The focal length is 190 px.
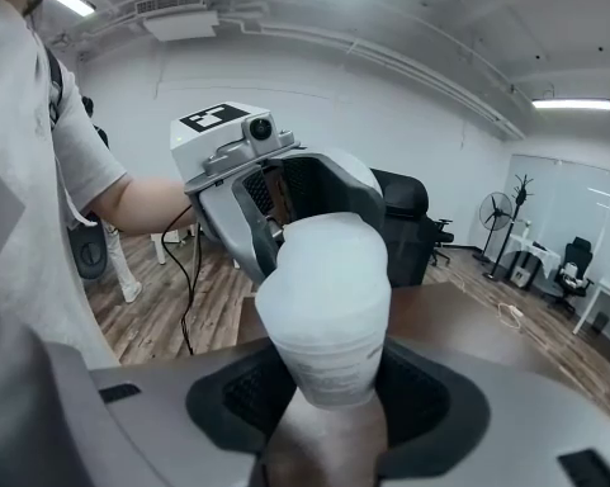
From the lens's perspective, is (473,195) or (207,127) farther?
(473,195)

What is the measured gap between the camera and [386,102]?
226.9cm

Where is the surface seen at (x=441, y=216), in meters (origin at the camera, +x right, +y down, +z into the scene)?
(2.476, -0.509, 2.922)

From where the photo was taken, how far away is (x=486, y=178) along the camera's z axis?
266.8 centimetres

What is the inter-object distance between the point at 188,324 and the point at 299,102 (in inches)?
109.12

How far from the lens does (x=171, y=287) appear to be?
5.713 ft

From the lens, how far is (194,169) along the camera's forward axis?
0.463ft

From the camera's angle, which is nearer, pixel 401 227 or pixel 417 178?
pixel 401 227

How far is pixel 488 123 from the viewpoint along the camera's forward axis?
2.324 metres

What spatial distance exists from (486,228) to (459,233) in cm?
69.7

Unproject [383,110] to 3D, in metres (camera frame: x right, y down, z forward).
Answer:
(1.090, -1.968, 2.316)

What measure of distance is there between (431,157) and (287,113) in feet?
7.758

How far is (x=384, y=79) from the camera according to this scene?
2.143 m

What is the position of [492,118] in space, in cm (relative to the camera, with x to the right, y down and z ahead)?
(311.8, -220.9, 196.4)

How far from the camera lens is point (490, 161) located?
8.385 feet

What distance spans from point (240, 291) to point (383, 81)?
131.27 inches

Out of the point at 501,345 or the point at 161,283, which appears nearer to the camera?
the point at 501,345

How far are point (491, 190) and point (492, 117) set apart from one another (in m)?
1.522

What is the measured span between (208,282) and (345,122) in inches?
102.62

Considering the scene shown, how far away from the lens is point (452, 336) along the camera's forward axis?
38.4cm

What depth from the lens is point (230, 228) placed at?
0.338 ft

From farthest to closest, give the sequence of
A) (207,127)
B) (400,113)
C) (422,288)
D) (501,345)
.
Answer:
(400,113) > (422,288) > (501,345) > (207,127)

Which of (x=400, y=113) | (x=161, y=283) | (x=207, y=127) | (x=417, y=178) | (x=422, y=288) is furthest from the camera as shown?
(x=417, y=178)
